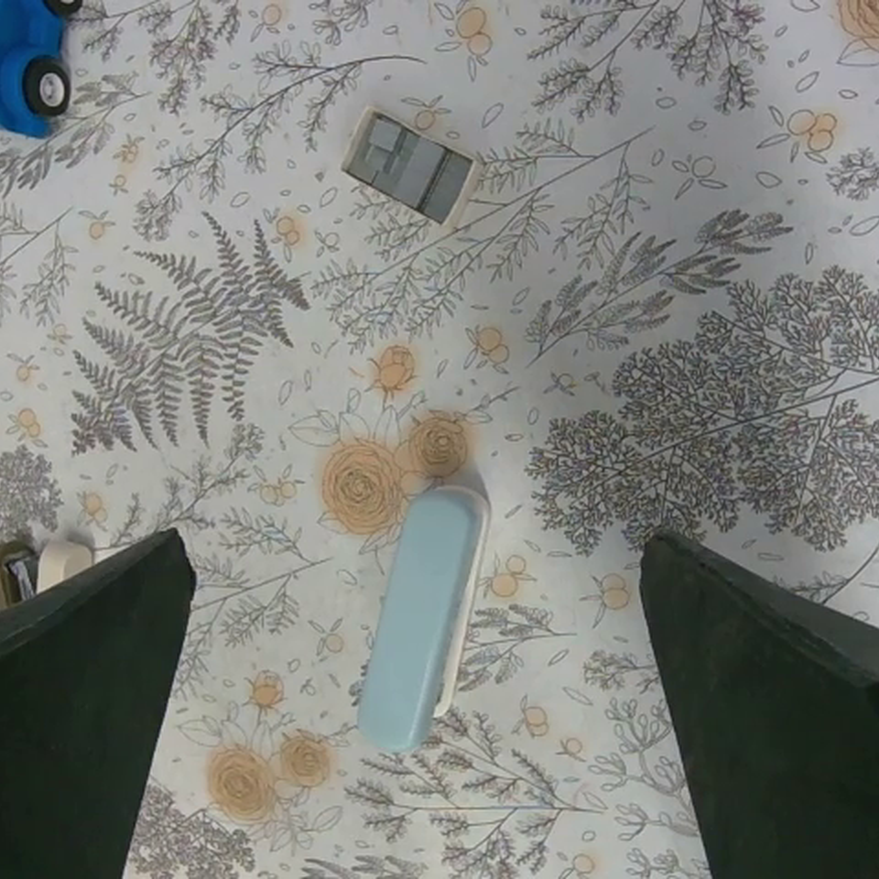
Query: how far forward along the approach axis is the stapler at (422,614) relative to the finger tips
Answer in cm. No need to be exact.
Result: Close to 7 cm.
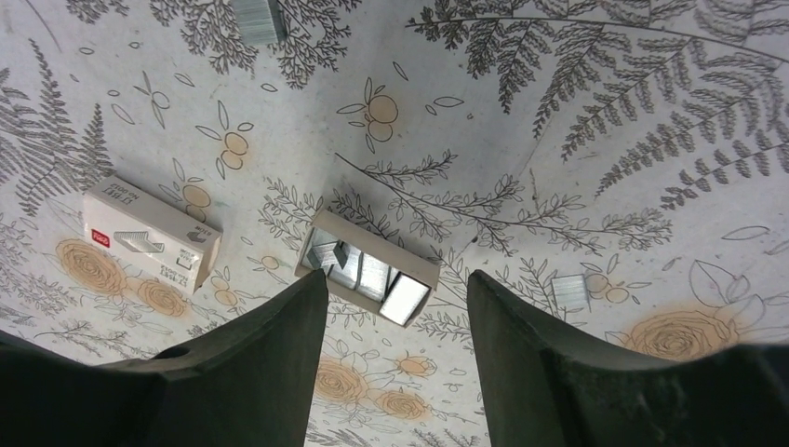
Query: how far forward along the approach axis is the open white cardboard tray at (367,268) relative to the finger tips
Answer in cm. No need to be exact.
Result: Close to 1 cm.
